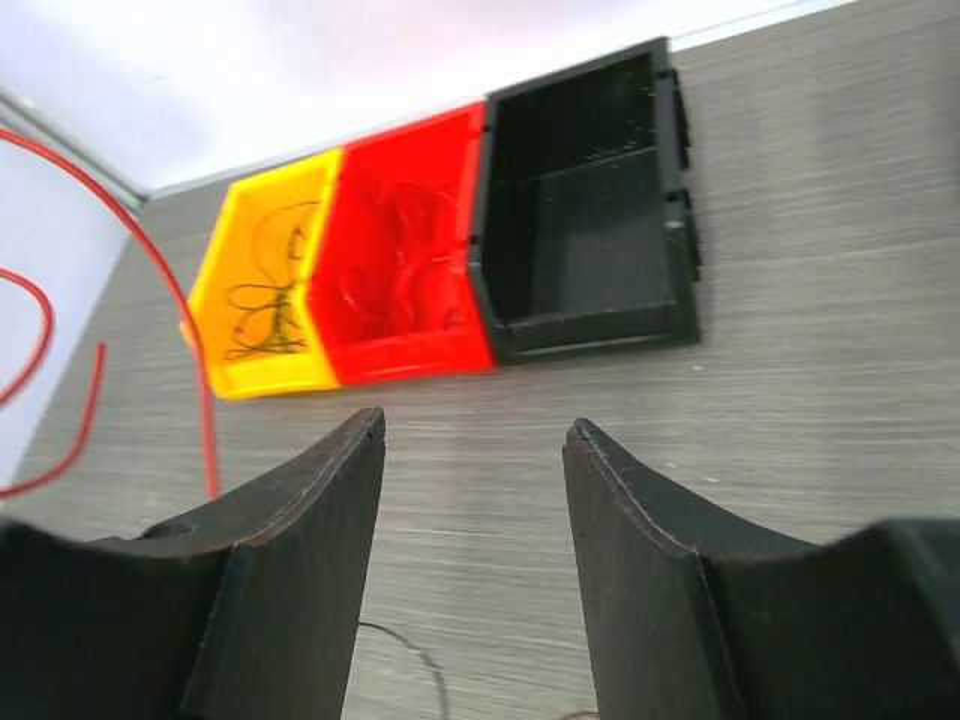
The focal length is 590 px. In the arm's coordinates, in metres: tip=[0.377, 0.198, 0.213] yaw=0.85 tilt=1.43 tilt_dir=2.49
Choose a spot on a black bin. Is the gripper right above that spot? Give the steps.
Black bin: at (588, 209)
Spot straight below the gripper: (651, 568)
Offset right in the image ≈ -0.006 m
Offset up in the image ≈ 0.238 m
Image right, in the arm's axes = (cos(yaw), sin(yaw)) = (cos(0.85), sin(0.85)) = (0.660, 0.751)
Image up, in the arm's axes = (-sin(yaw), cos(yaw)) = (-0.751, 0.660)
Move = offset right * image right + offset up * image up = -0.006 * (0.660, 0.751) + 0.238 * (-0.751, 0.660) = (-0.183, 0.153) m
Goal = tip + move = (0.377, 0.198) + (-0.183, 0.153) = (0.194, 0.351) m
Distance to move = sqrt((-0.183)^2 + 0.153^2) = 0.239 m
Lined up (within 0.02 m)? 0.239 >= 0.02, so no
